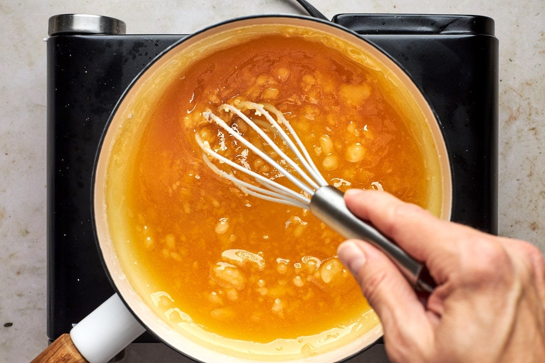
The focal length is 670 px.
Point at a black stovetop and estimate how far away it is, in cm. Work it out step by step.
Position in the image: (122, 56)
Edges: (47, 174), (495, 79)
Span in the image = sqrt((495 - 47)^2 + (174 - 79)^2) = 458 px
Real span ≈ 29.1 cm
Distance = focal length * real span / span in the image = 670 * 29.1 / 458 = 42.6 cm
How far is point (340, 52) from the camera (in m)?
0.40
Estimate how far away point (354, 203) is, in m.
0.33
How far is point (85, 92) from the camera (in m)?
0.43
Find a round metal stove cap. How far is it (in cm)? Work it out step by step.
Position in the image: (85, 25)
Edges: (49, 24), (126, 26)
Span in the image = sqrt((126 - 49)^2 + (26 - 24)^2) = 77 px
Real span ≈ 4.9 cm
Distance = focal length * real span / span in the image = 670 * 4.9 / 77 = 42.6 cm
